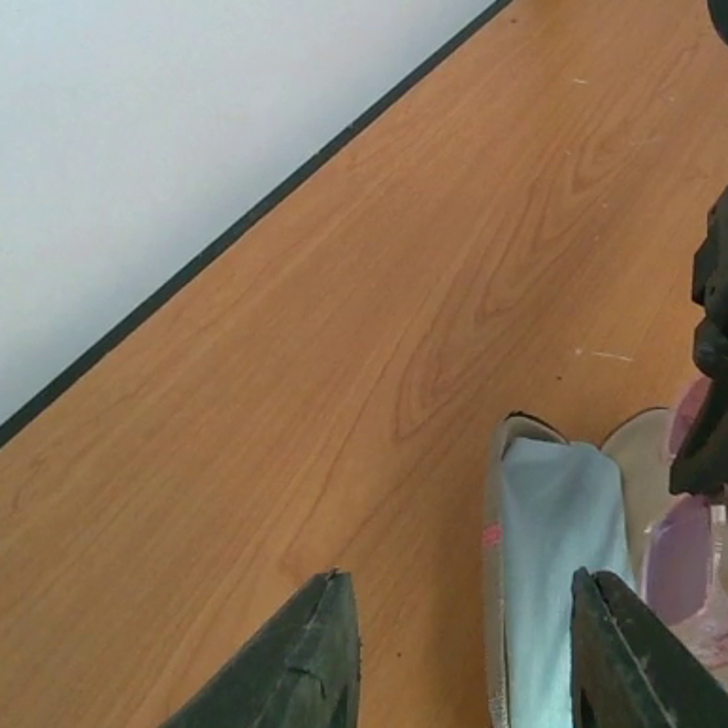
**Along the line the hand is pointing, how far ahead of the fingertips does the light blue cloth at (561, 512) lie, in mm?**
For the fingertips to be even with the light blue cloth at (561, 512), the arm must advance 198mm.

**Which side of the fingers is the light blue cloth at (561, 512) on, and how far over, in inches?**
Relative to the jaws, the side-to-side position of the light blue cloth at (561, 512) is 1.8in right.

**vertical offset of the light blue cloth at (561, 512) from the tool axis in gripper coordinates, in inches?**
The up/down move of the end effector in its own frame that lines it up with the light blue cloth at (561, 512) is 5.2in down.

